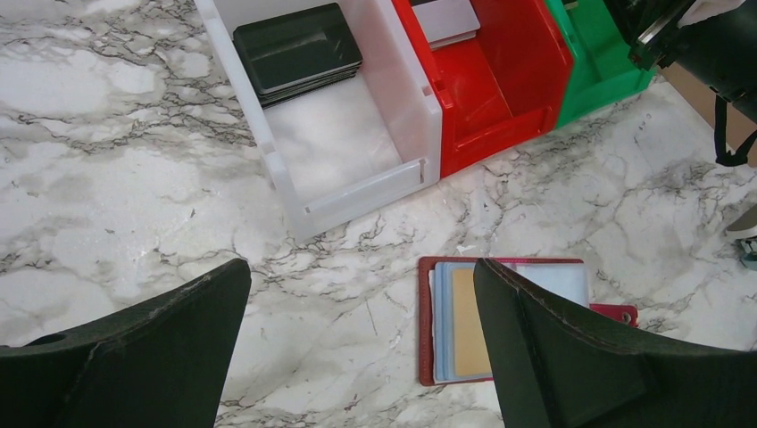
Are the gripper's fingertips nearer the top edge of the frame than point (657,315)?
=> yes
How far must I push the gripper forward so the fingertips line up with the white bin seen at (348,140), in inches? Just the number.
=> 6.9
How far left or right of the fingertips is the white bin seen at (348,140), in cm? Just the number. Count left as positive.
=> +1.9
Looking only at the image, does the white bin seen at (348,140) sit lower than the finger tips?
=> no
